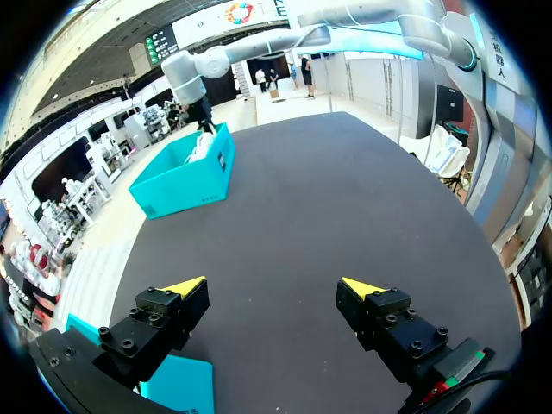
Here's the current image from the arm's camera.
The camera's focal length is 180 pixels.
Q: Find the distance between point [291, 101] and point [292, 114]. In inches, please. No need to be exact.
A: 67in.
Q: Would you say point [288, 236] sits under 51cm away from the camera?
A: Yes.
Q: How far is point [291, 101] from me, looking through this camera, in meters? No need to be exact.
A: 4.96m.
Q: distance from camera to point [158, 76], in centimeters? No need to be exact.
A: 471cm.
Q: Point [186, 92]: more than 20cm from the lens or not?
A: Yes.
